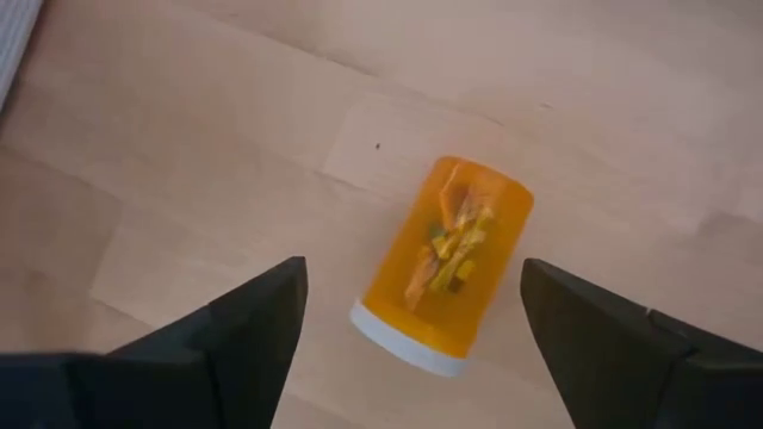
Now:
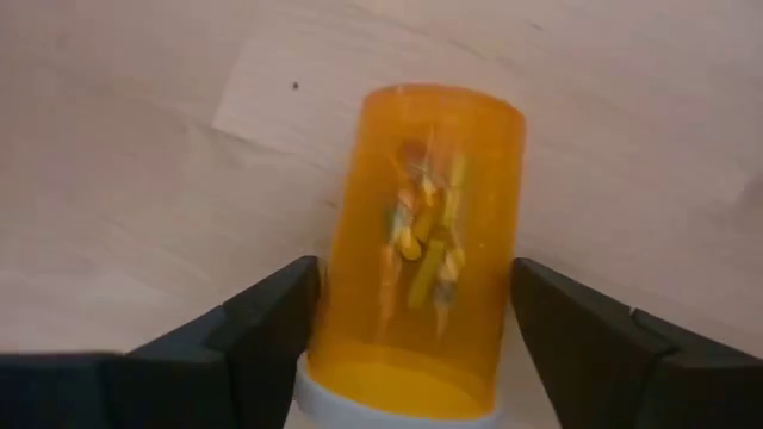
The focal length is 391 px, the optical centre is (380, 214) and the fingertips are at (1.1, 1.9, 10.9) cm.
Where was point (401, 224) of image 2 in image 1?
[441, 235]
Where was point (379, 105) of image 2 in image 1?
[442, 166]
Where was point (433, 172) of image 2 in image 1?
[467, 210]
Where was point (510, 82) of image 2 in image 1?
[527, 146]
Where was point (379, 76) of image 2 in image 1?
[435, 141]
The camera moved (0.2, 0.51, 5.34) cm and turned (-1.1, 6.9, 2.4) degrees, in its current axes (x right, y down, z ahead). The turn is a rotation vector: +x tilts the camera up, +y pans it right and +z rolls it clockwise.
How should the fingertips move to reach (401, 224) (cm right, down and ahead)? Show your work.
Match in image 1: (441, 235)
Lens distortion: small
With the camera's turn undone = (441, 235) rotated by (1.1, -6.9, -2.4) degrees = (394, 226)
Parallax in x = 394 - 401 = -7 px, too small to triangulate
Estimated depth: about 9.0 cm
Right of the camera = (x - centre x) * depth / focal length = (401 - 380) * 9.0 / 391 = 0.5 cm
Down from the camera = (y - centre y) * depth / focal length = (224 - 214) * 9.0 / 391 = 0.2 cm
Offset = (right, down, depth) - fingertips = (0.5, 0.2, 9.0) - (1.1, 1.9, 10.9) = (-0.6, -1.7, -1.9) cm
Between the fingers? no
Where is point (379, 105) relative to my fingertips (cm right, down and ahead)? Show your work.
Match in image 1: (442, 166)
Lens distortion: small
With the camera's turn undone = (442, 166) rotated by (1.1, -6.9, -2.4) degrees = (392, 157)
Parallax in y = 157 - 105 = 52 px
Pixels from centre = 157 - 214 = -57 px
Depth = (focal length * move down - pixels from centre * move ahead) / parallax = (391 * 0.51 - (-57) * 5.34) / 52 = (199.41 - (-304.38)) / 52 = 503.79 / 52 = 9.7 cm
Right of the camera = (x - centre x) * depth / focal length = (379 - 380) * 9.7 / 391 = 0.0 cm
Down from the camera = (y - centre y) * depth / focal length = (105 - 214) * 9.7 / 391 = -2.7 cm
Offset = (right, down, depth) - fingertips = (0.0, -2.7, 9.7) - (1.1, 1.9, 10.9) = (-1.1, -4.6, -1.2) cm
Between the fingers? no
